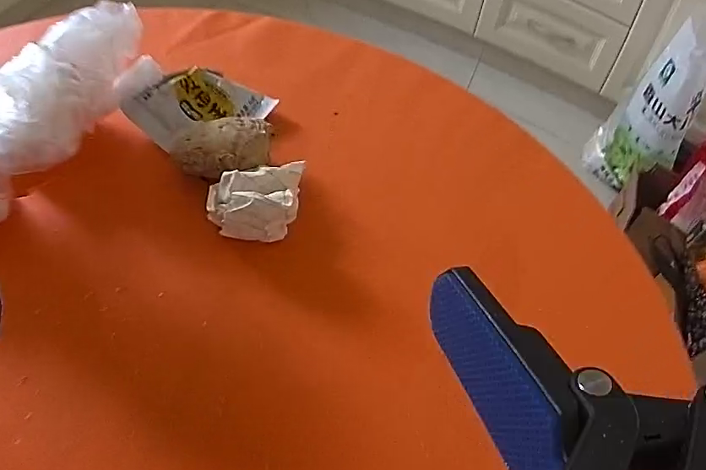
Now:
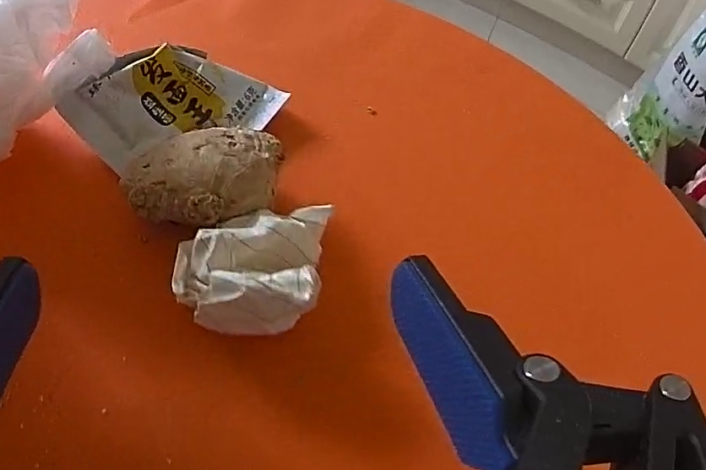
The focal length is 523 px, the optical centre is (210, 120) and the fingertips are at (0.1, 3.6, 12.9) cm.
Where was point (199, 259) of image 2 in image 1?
[224, 188]
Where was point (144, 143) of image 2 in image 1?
[184, 129]
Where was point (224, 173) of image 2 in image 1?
[238, 141]
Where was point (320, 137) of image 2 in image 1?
[301, 128]
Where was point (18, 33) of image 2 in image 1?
[101, 48]
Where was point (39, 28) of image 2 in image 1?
[116, 53]
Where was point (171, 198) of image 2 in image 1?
[205, 157]
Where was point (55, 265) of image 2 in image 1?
[123, 207]
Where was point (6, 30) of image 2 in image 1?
[94, 46]
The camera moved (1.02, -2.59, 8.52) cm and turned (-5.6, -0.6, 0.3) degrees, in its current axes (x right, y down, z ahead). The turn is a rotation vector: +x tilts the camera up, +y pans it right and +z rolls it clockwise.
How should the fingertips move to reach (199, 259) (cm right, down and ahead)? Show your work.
Match in image 1: (224, 188)
Lens distortion: small
With the camera's turn undone = (224, 188) rotated by (5.6, 0.6, -0.3) degrees = (230, 136)
Shift in y = 136 - 259 = -123 px
Pixels from centre = 136 - 120 = 16 px
Depth = (focal length × move down - pixels from centre × move ahead) / shift = (523 × (-2.59) - 16 × 8.52) / (-123) = (-1354.57 - 136.32) / (-123) = -1490.89 / (-123) = 12.1 cm
Right of the camera = (x - centre x) × depth / focal length = (199 - 210) × 12.1 / 523 = -0.3 cm
Down from the camera = (y - centre y) × depth / focal length = (259 - 120) × 12.1 / 523 = 3.2 cm
From the fingertips = (right, down, depth) - fingertips = (-0.3, 3.2, 12.1) - (0.1, 3.6, 12.9) = (-0.4, -0.4, -0.8) cm
Between the fingers? yes
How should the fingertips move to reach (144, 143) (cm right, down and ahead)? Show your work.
Match in image 1: (184, 129)
Lens distortion: small
With the camera's turn undone = (184, 129) rotated by (5.6, 0.6, -0.3) degrees = (189, 78)
Shift in y = 78 - 143 = -65 px
Pixels from centre = 78 - 120 = -42 px
Depth = (focal length × move down - pixels from centre × move ahead) / shift = (523 × (-2.59) - (-42) × 8.52) / (-65) = (-1354.57 - (-357.84)) / (-65) = -996.73 / (-65) = 15.3 cm
Right of the camera = (x - centre x) × depth / focal length = (144 - 210) × 15.3 / 523 = -1.9 cm
Down from the camera = (y - centre y) × depth / focal length = (143 - 120) × 15.3 / 523 = 0.7 cm
From the fingertips = (right, down, depth) - fingertips = (-1.9, 0.7, 15.3) - (0.1, 3.6, 12.9) = (-2.0, -2.9, 2.4) cm
Between the fingers? no
